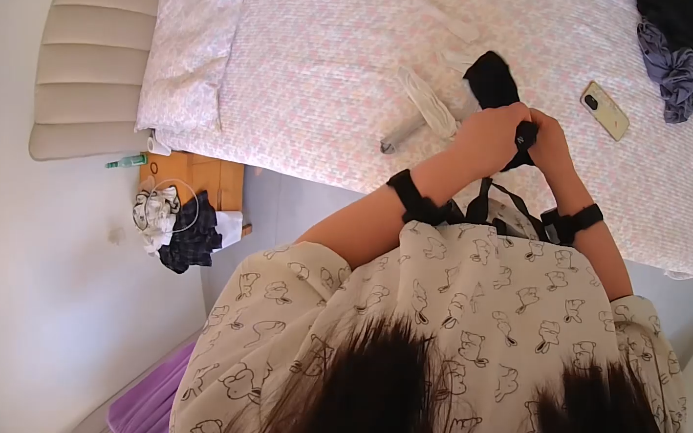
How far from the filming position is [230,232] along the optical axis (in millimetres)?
1374

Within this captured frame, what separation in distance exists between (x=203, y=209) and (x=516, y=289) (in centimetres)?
117.8

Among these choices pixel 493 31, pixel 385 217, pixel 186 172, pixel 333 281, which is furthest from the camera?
pixel 186 172

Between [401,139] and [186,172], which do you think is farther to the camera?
[186,172]

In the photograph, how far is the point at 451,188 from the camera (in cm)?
29.3

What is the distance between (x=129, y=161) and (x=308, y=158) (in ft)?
3.05

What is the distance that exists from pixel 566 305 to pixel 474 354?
10.1cm

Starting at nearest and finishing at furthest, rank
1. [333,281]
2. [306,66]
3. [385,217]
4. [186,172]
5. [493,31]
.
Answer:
[333,281]
[385,217]
[493,31]
[306,66]
[186,172]

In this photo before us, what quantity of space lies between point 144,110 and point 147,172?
401 mm

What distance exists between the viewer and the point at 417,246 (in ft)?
0.83

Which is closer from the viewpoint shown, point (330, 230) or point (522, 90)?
point (330, 230)

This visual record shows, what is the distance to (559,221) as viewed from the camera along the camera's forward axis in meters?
0.33

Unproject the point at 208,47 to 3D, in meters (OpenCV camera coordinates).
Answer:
(-0.475, -0.548, 0.806)

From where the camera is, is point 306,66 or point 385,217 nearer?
point 385,217

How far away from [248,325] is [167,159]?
118.0 centimetres

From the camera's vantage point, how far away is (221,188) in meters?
1.31

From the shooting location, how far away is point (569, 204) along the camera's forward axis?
11.43 inches

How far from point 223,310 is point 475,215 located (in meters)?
0.30

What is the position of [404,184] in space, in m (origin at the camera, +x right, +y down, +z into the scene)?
(0.060, -0.032, 0.304)

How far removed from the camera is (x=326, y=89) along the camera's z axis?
76.2cm

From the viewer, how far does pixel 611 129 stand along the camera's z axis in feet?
1.71

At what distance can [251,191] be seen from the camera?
5.091 feet

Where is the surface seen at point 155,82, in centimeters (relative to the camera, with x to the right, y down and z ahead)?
(-69.7, -45.8, 83.3)
